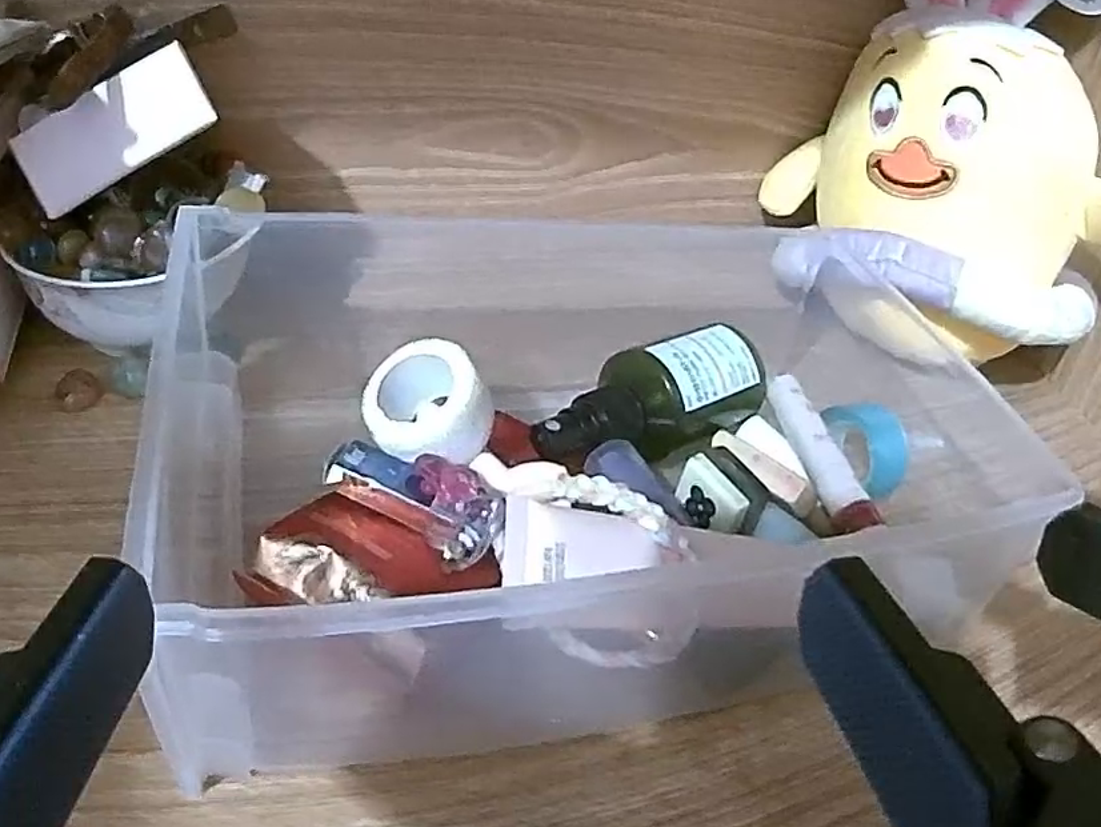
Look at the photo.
Prompt: Interpolating halfway from the white tape roll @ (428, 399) toward the dark green bottle @ (665, 394), is the new point to the left or right of where you started?
Response: right

Prompt: Knock the dark green bottle @ (665, 394) into the white tape roll: which way does the white tape roll go on camera, right or left?
Response: left

